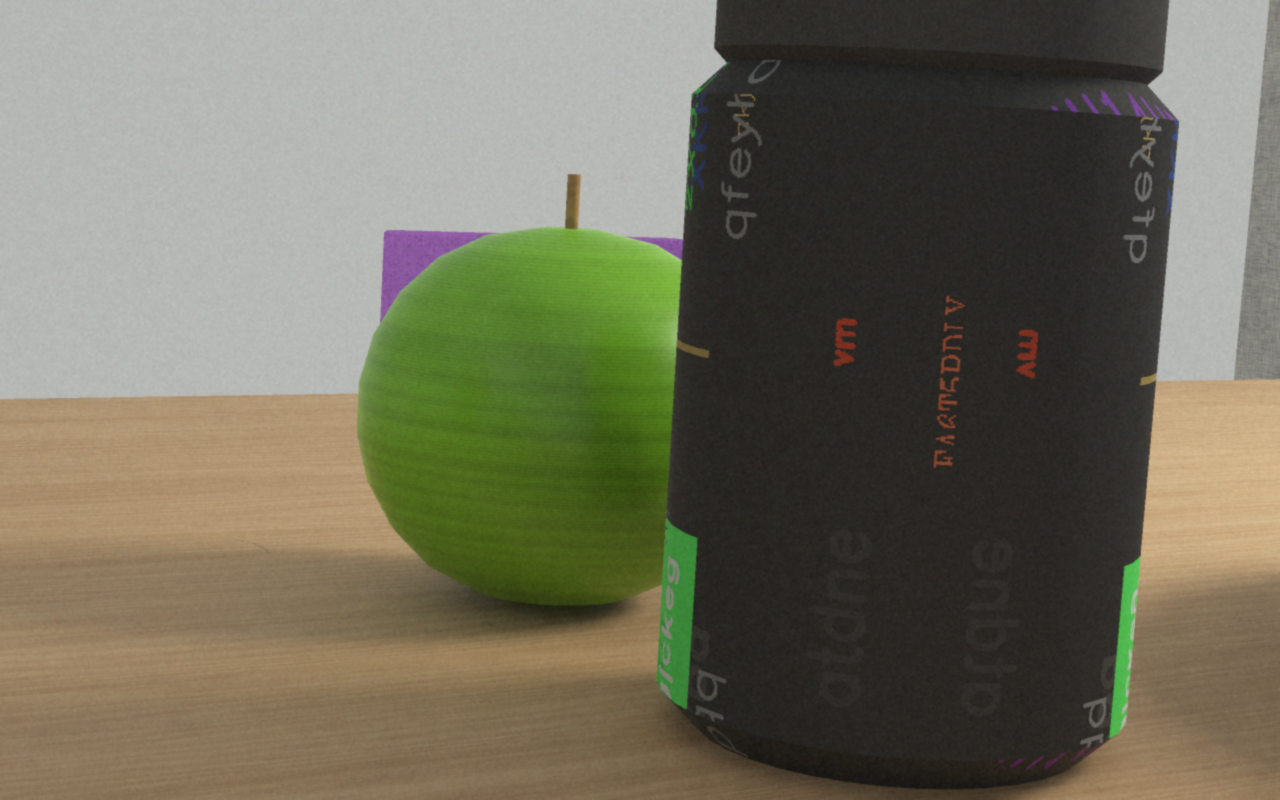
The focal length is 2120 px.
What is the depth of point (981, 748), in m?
0.292
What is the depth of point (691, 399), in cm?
30.8
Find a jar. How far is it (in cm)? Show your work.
Location: (916, 384)
Edges: (675, 372), (1153, 401)
Apparent span = sqrt((1153 - 675)^2 + (401 - 372)^2) = 479 px
Actual span: about 6.9 cm
Distance from the camera = focal length * actual span / apparent span = 2120 * 6.9 / 479 = 30.5 cm
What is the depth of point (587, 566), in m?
0.374
